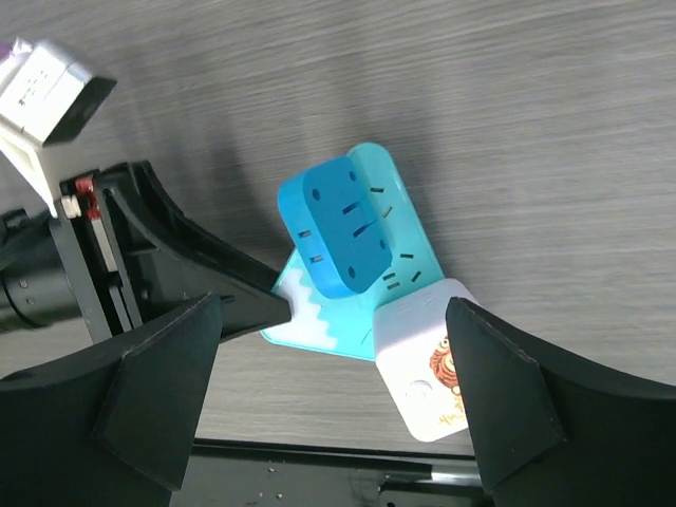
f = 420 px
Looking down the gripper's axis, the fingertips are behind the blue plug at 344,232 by 5 centimeters.
